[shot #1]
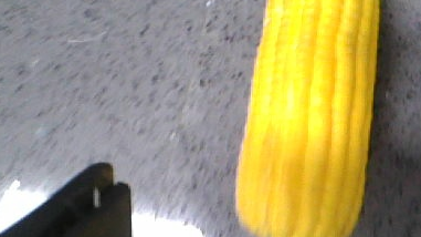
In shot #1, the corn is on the right.
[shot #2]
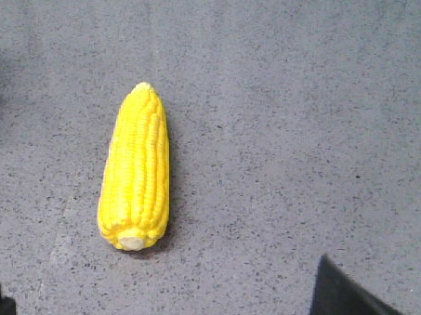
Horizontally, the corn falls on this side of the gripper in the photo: left
